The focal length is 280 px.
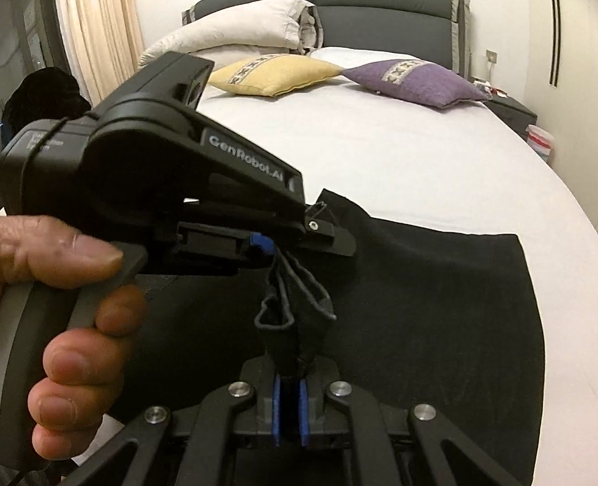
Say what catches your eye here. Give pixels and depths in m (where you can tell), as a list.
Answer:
- yellow pillow [273,75]: 0.807 m
- purple pillow [413,81]: 0.729 m
- rolled duvet [233,30]: 1.126 m
- white bed [375,154]: 0.449 m
- pants [286,312]

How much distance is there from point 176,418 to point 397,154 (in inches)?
19.10

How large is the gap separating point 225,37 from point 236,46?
8.1 centimetres

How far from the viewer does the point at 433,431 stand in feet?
0.191

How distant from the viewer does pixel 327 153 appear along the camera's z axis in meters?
0.459

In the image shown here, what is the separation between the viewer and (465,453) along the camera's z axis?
4.8 centimetres

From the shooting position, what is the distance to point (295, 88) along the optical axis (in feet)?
2.789

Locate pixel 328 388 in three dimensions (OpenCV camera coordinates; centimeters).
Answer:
(1.0, 4.8, 8.4)

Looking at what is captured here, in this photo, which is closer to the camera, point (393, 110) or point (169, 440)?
point (169, 440)

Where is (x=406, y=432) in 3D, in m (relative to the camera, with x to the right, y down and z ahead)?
(0.033, 0.055, 0.064)

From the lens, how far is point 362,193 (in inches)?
14.24

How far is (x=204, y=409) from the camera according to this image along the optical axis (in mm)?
70

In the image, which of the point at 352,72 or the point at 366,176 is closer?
the point at 366,176

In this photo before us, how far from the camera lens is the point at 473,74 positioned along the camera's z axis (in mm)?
1456

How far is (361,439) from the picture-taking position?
0.058m

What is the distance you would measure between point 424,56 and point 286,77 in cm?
129.1

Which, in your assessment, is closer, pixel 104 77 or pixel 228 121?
pixel 228 121

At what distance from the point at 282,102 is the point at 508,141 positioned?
645 mm
